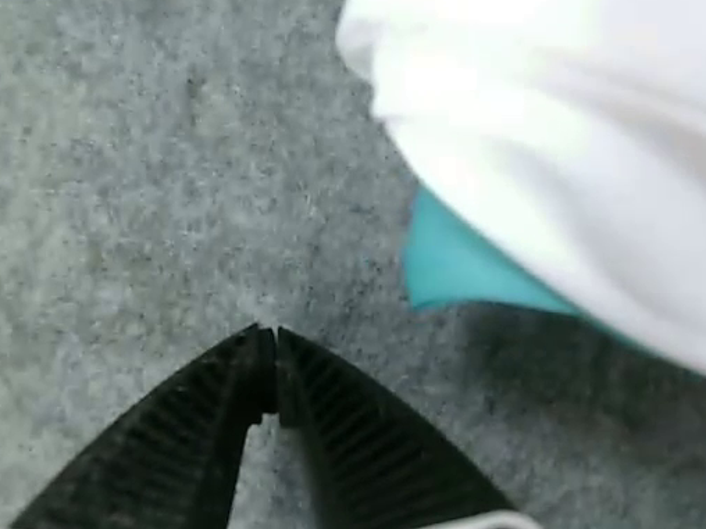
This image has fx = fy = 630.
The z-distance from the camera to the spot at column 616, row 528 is 5.5 in.
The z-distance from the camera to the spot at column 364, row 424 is 4.0 in.
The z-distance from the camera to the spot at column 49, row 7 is 5.2 in.
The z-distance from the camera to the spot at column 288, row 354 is 4.7 in.
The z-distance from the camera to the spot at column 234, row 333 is 5.3 in.
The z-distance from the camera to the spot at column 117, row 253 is 5.2 in.
